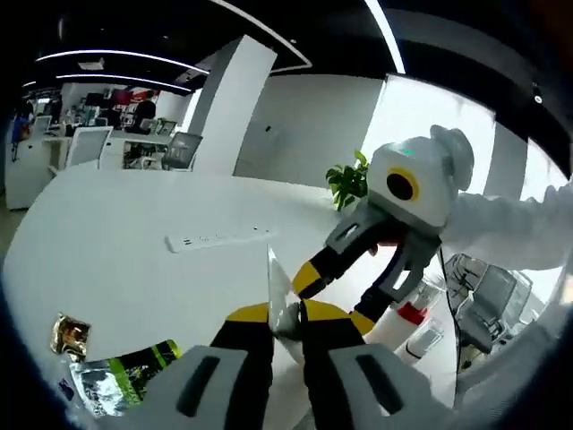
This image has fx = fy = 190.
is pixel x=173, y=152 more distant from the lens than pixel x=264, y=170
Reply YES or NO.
NO
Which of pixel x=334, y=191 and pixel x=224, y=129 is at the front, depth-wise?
pixel x=334, y=191
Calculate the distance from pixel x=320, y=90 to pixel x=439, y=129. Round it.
3.3 metres
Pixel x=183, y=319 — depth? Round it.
0.2 metres
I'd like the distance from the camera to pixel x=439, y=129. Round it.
0.1 metres
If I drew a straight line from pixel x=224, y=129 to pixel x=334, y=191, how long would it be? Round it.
2.2 metres
